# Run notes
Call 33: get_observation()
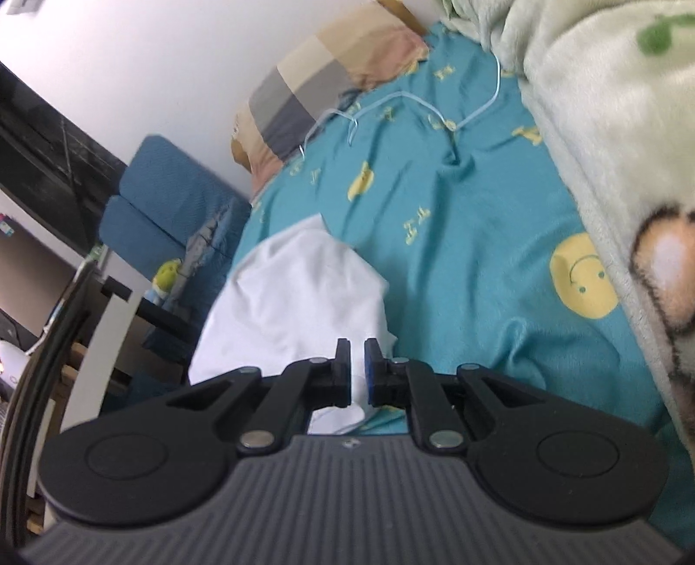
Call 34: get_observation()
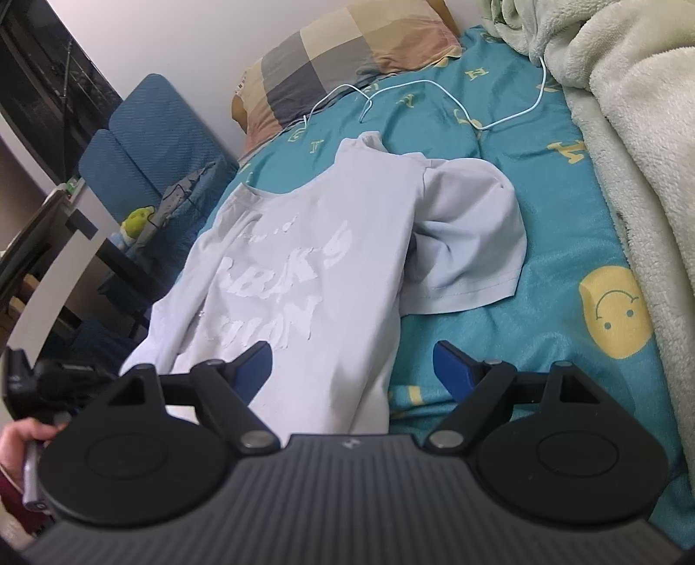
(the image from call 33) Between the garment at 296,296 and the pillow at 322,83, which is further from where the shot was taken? The pillow.
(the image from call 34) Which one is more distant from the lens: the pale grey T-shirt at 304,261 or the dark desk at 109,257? The dark desk.
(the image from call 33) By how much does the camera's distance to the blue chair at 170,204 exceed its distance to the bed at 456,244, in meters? 1.001 metres.
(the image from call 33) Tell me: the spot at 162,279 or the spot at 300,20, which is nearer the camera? The spot at 300,20.
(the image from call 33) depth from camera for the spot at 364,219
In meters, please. 0.426 metres.
